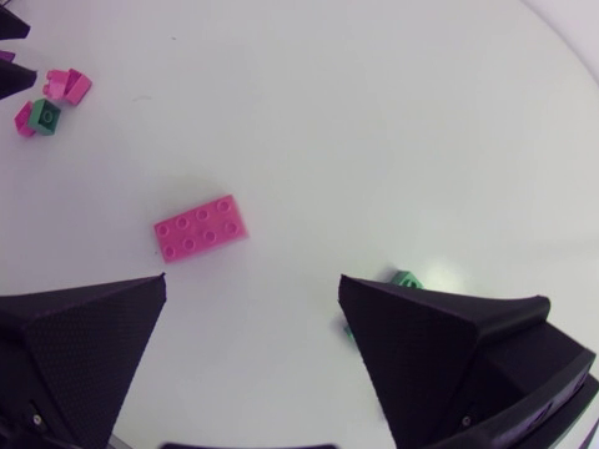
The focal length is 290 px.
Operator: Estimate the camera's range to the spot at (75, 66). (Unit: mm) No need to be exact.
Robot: approximately 217 mm
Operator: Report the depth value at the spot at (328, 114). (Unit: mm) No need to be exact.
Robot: approximately 223 mm
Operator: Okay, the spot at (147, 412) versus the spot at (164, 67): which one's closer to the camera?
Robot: the spot at (147, 412)
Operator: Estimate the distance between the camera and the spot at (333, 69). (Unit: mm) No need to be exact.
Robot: approximately 229 mm
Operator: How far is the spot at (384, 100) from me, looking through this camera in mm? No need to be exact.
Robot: approximately 228 mm
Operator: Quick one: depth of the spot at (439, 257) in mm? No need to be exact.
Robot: approximately 214 mm
